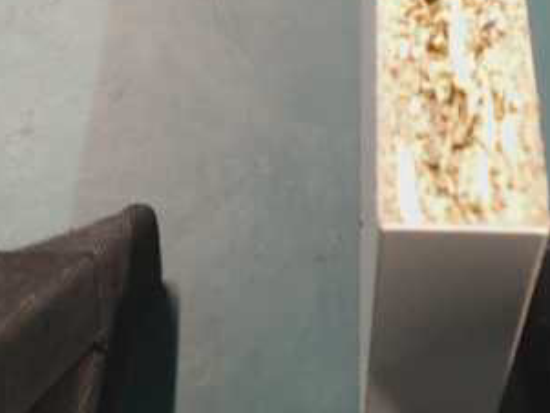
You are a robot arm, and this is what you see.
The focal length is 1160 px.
Q1. I'd like to know which is nearer the camera: pixel (505, 64) or pixel (121, 2).
1: pixel (505, 64) 2: pixel (121, 2)
A1. 1

Q2. Roughly how far is pixel (298, 351) from pixel (121, 2) in the actual scene?
1: 12 centimeters 2: 6 centimeters
A2. 2

Q3. I want to know how far pixel (309, 127) is from the camera.
1: 7 centimeters 2: 11 centimeters 3: 16 centimeters
A3. 3

Q4. Tell me the distance from the camera to pixel (298, 95).
1: 11 centimeters 2: 16 centimeters
A4. 2

Q5. Quick check: how far is pixel (298, 95) from pixel (64, 134)?
1: 2 centimeters 2: 3 centimeters
A5. 2

